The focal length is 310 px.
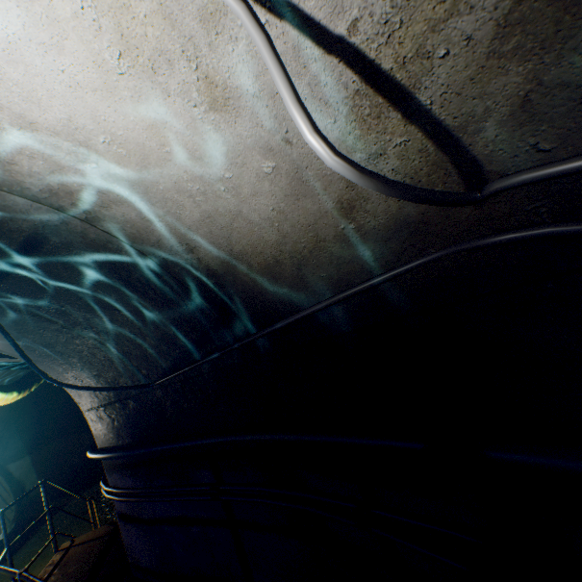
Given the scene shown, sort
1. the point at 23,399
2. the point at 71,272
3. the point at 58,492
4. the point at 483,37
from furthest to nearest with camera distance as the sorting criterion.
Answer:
1. the point at 58,492
2. the point at 23,399
3. the point at 71,272
4. the point at 483,37

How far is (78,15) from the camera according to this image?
3.55 feet

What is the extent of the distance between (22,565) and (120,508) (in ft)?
21.2

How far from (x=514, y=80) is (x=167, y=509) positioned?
177 inches

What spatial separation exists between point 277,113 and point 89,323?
3020 mm

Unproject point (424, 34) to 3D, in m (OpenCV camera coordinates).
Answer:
(0.36, -0.69, 0.84)

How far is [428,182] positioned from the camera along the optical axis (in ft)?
3.59

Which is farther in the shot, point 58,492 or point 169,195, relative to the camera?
point 58,492

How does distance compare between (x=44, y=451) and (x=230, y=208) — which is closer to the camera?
(x=230, y=208)

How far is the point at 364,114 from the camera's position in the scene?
3.49 ft

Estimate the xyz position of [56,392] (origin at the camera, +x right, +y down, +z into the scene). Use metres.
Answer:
(-9.01, 3.88, 11.61)

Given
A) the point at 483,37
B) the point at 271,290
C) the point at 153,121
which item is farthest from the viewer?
the point at 271,290

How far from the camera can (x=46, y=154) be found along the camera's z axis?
5.39 feet

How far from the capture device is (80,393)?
4.01 metres

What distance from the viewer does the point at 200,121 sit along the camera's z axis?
134cm

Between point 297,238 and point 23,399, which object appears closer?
point 297,238

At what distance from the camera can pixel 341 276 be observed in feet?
5.27

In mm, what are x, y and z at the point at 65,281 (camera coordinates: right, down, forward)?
(-2013, -87, 2722)

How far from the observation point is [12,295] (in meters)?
2.96

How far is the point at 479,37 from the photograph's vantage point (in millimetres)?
796

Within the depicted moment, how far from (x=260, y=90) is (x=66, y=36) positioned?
2.44 ft

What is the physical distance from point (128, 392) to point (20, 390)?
585 cm

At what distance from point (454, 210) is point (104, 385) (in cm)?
406
